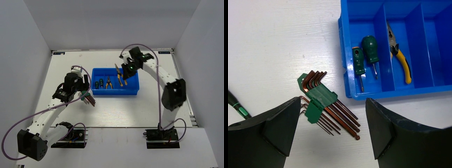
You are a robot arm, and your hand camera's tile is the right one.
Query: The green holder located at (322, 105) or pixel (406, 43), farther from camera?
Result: pixel (406, 43)
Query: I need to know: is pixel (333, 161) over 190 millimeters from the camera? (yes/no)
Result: yes
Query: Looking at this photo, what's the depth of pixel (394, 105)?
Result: 322 millimeters
